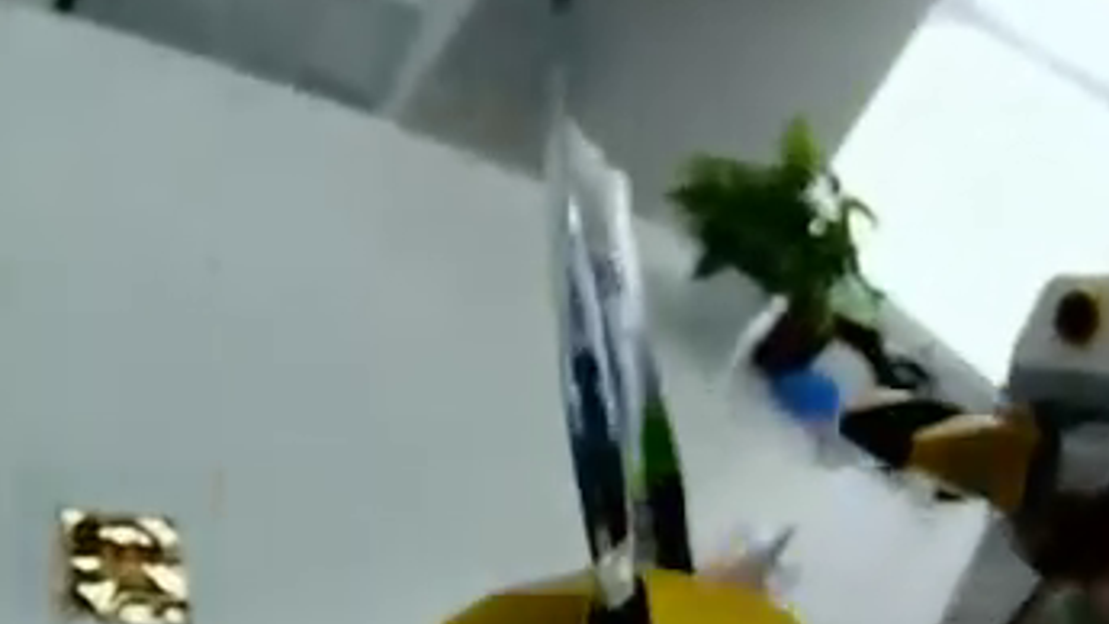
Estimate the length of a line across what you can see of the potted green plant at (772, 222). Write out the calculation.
Physical span: about 34.7 cm
Edges: (733, 158), (836, 329)
Apparent span = sqrt((836 - 733)^2 + (329 - 158)^2) = 200 px
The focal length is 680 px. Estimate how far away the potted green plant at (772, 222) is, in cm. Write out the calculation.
Depth = focal length * physical span / apparent span = 680 * 34.7 / 200 = 118.0 cm
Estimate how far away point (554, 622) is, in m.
0.09
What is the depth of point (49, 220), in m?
0.38
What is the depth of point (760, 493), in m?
0.70
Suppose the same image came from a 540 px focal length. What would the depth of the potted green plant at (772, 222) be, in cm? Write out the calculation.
Depth = focal length * physical span / apparent span = 540 * 34.7 / 200 = 93.7 cm
